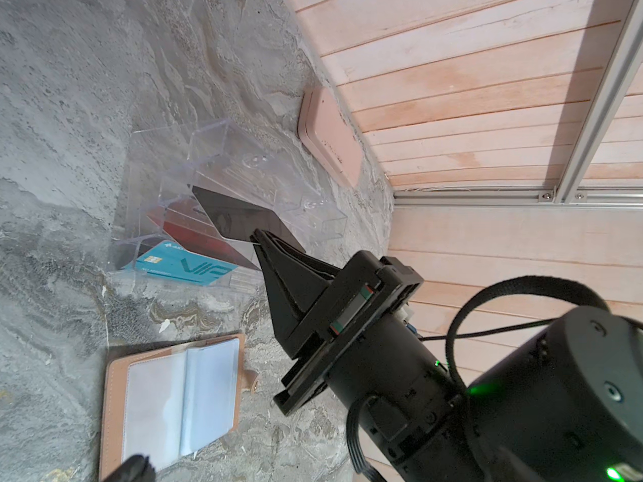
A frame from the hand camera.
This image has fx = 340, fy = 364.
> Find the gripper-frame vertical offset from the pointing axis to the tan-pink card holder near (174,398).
down by 14.0 cm
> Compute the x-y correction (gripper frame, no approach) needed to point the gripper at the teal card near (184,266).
left by 11.1 cm / down by 3.5 cm
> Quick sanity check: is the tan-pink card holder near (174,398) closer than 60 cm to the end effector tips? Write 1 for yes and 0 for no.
1
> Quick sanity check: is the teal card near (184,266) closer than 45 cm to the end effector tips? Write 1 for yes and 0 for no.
1
